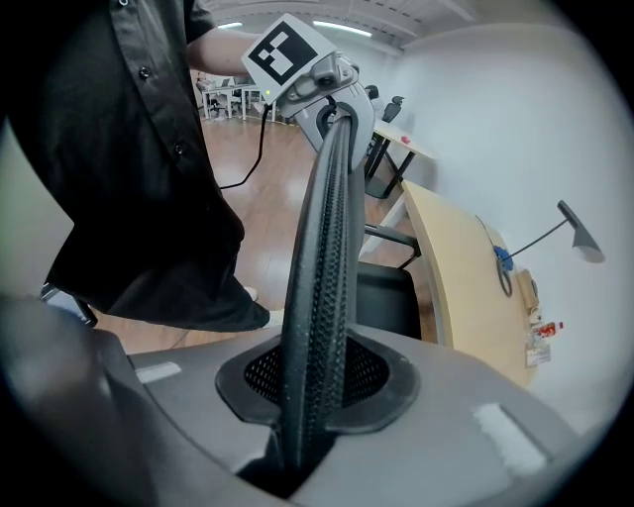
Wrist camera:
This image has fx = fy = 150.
The surface at (385,120): less than 11 feet from camera?
A: Yes
B: No
A
Which has the larger depth value, the surface at (307,149) or the surface at (385,164)?
A: the surface at (307,149)
B: the surface at (385,164)
B
For this image, determine the depth of the surface at (400,133).
A: 2 feet
B: 4 feet
C: 6 feet
D: 3 feet
B
What's the depth to the surface at (243,253)?
A: 7 feet
B: 13 feet
C: 3 feet
C
Is the surface at (364,121) nearer to the camera than the surface at (242,158), or the other way round?
A: the surface at (364,121)
B: the surface at (242,158)
A
Tell me the distance between the surface at (364,121) and the surface at (243,253).
A: 4 feet
B: 26 feet
C: 7 feet
D: 14 feet
A
